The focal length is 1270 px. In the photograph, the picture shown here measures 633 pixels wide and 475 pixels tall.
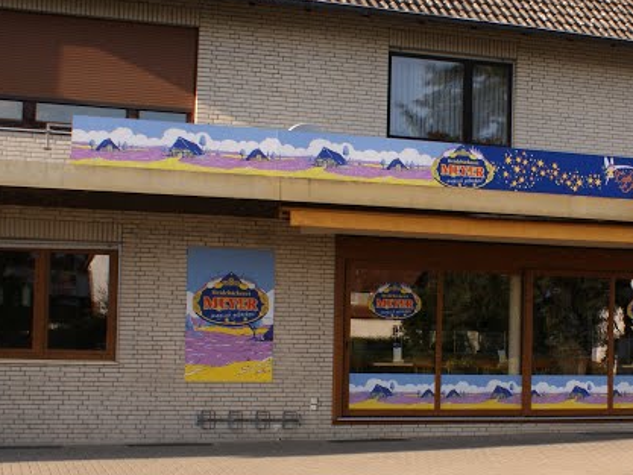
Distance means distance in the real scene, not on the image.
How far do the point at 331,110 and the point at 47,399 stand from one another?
5326mm

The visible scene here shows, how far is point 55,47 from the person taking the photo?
54.8ft

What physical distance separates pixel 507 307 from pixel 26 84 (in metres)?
7.10

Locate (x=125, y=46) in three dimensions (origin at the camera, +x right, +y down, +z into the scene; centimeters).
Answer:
(-243, -245, 1690)

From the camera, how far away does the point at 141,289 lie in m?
16.6

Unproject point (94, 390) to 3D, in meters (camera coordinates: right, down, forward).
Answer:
(-2.77, 1.94, 16.41)

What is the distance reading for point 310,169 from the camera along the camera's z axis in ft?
53.6

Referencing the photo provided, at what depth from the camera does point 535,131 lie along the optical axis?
18.4 m

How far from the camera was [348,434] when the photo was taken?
17.2m

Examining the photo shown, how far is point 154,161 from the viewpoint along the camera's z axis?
1585cm

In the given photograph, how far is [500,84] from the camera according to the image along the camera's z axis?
18509 mm

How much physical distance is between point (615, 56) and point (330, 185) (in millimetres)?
5483

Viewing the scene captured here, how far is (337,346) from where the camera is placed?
17132 mm

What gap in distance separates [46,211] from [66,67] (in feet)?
6.09

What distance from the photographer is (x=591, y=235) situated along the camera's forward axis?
17.1 m

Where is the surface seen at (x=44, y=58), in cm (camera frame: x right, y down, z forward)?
(-338, -225, 1666)

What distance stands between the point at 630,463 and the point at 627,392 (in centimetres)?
393

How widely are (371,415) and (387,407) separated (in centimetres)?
26
